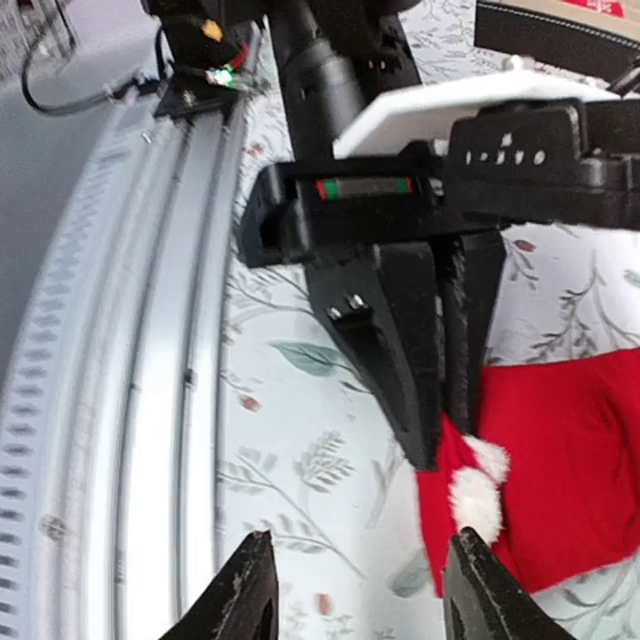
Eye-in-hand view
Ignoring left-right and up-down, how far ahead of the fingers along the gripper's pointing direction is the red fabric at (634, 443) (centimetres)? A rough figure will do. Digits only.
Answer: 5
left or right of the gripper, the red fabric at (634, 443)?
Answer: right
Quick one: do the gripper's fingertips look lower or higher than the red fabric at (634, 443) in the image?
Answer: lower
